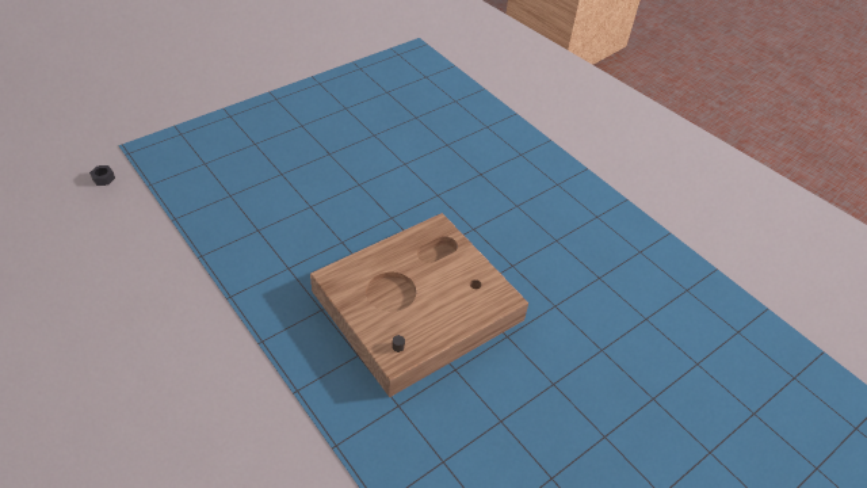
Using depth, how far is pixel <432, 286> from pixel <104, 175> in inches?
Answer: around 9 in
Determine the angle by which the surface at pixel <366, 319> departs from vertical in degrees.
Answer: around 90 degrees
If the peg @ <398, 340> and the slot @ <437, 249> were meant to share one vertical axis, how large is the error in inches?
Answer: around 3 in
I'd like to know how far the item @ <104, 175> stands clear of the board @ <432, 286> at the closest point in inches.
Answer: around 7 in
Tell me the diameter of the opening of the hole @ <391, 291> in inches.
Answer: around 1 in
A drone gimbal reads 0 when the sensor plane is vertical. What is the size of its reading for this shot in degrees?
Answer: around 47 degrees
